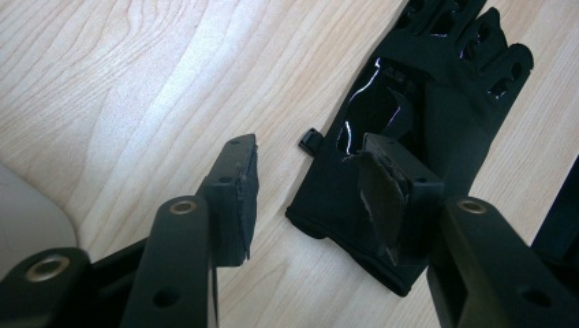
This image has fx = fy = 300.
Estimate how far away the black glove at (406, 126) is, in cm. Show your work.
Physical span ≈ 9.0 cm
Opposite edges: (348, 92), (477, 168)
Span in the image = √((477 - 348)² + (168 - 92)²) = 150 px
Distance from the camera = focal length · physical span / span in the image = 300 · 9.0 / 150 = 18.0 cm
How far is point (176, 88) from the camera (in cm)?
16.6
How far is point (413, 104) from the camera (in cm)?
17.6
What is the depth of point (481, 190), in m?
0.192
